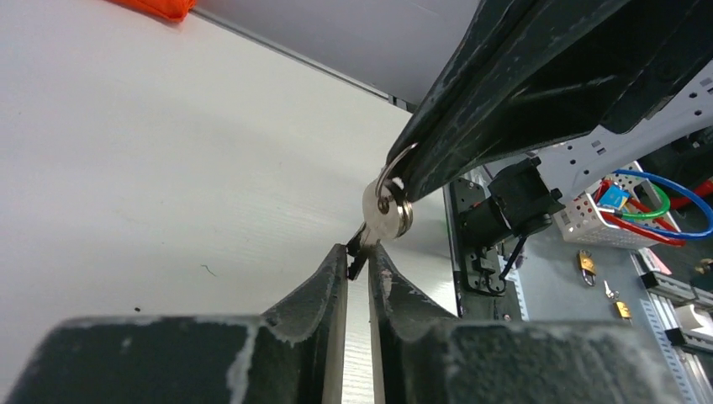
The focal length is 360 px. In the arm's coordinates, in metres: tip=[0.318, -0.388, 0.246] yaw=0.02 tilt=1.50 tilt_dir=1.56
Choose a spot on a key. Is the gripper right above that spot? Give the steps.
Key: at (387, 210)
Where the gripper would land: (357, 248)
Gap right in the image ≈ -0.009 m, ignoring height (the point only appears right of the landing spot because of the viewpoint)
Gap up in the image ≈ -0.010 m, ignoring height (the point only appears above the landing spot because of the viewpoint)
Image right, in the arm's axes = (cos(yaw), sin(yaw)) = (cos(0.02), sin(0.02)) = (1.000, 0.020)
Image up, in the arm's axes = (-sin(yaw), cos(yaw)) = (-0.020, 1.000)
Move = gap right × image right + gap up × image up = -0.009 × (1.000, 0.020) + (-0.010) × (-0.020, 1.000) = (-0.009, -0.010) m
Goal = tip + move = (0.318, -0.388) + (-0.009, -0.010) = (0.309, -0.398) m
Length of the move = √((-0.009)² + (-0.010)²) = 0.013 m
Lined up (within 0.02 m)? 0.013 < 0.02, so yes
